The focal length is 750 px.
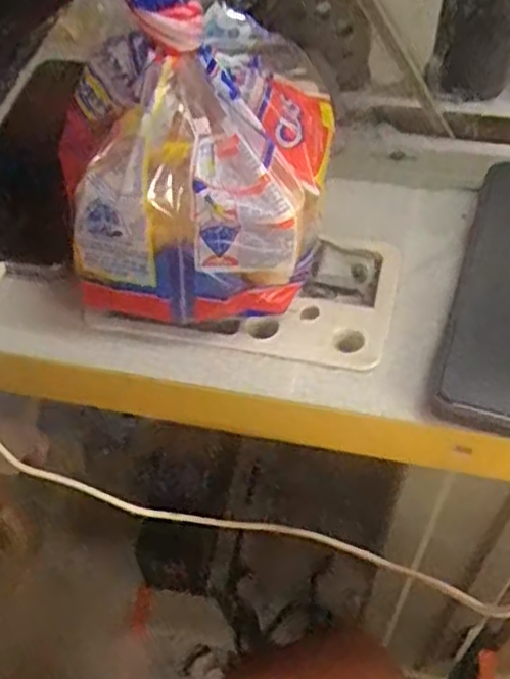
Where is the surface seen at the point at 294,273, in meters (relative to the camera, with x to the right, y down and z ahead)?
(0.018, -0.030, 0.351)

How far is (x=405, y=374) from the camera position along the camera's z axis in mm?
352

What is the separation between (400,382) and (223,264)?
98mm

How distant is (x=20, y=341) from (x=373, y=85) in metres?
0.261

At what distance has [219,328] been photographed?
36.9cm

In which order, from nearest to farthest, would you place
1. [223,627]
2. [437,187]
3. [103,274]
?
[103,274], [437,187], [223,627]

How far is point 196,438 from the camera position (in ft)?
3.475

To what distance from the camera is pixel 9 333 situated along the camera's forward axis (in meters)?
0.374

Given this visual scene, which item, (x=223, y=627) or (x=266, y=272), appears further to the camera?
(x=223, y=627)

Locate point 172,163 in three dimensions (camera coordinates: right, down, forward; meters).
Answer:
(-0.035, -0.074, 0.325)

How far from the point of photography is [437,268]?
38.7cm

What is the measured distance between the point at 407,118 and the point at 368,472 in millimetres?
692

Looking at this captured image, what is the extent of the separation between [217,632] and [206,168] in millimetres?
794

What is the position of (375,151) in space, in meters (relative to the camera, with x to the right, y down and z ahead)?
(0.070, -0.108, 0.444)

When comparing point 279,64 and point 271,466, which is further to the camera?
point 271,466

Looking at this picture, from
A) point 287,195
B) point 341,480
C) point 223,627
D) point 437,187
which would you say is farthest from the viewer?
point 341,480

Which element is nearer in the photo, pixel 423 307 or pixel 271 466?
pixel 423 307

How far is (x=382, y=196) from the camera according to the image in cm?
42.5

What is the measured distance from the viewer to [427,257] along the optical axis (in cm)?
39.3

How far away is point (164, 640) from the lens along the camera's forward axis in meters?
0.972

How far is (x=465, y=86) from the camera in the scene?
1.543 feet

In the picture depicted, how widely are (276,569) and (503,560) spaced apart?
1.454ft

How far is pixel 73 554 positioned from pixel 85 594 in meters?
0.064
